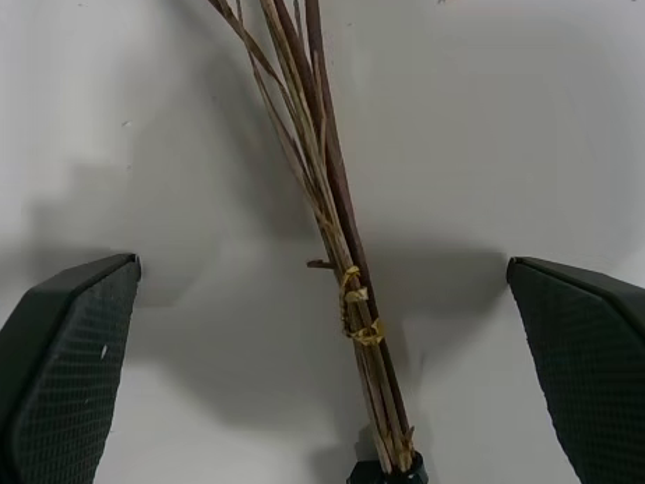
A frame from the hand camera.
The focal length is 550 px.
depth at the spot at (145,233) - 10.7 centimetres
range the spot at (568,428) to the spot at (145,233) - 8.1 centimetres
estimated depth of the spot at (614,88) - 10.7 centimetres
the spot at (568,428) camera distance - 8.8 centimetres
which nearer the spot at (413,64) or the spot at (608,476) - the spot at (608,476)
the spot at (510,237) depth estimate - 11.0 centimetres
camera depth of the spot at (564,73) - 10.7 centimetres
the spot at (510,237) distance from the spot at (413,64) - 3.8 centimetres
